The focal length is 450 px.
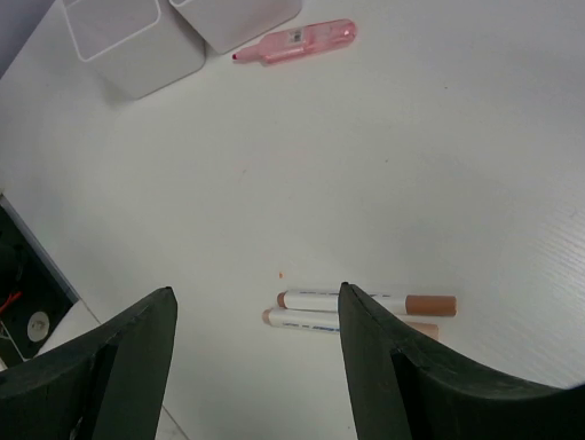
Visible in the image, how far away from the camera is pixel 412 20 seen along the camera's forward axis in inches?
14.38

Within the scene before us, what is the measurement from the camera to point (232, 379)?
33.6 cm

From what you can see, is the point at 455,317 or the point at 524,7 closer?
the point at 455,317

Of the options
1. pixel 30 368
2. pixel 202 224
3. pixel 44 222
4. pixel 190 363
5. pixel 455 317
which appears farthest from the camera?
pixel 44 222

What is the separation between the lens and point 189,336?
0.363 m

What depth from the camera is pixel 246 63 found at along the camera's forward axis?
1.391 ft

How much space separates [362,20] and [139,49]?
199 mm

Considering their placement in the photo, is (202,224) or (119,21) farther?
(119,21)

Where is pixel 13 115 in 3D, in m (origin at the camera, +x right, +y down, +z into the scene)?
(-0.356, -0.134, 0.561)

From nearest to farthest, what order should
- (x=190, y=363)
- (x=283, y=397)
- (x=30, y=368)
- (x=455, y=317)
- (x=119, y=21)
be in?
(x=30, y=368) → (x=455, y=317) → (x=283, y=397) → (x=190, y=363) → (x=119, y=21)

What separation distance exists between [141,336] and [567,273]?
0.258 metres

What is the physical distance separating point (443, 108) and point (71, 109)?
0.409 m

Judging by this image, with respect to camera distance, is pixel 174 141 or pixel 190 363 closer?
pixel 190 363

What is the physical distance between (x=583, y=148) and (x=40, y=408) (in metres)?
0.322

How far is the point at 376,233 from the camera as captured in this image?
326mm

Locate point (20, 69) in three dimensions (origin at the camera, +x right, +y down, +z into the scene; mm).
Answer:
(-360, -199, 584)

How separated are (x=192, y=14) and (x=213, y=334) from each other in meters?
0.270

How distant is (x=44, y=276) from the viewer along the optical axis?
0.447 m

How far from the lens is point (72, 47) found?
54.8 centimetres

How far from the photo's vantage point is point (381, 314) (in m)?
0.113

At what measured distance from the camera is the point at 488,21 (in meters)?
0.339

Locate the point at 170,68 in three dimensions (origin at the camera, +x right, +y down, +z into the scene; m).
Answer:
(-0.119, -0.146, 0.437)
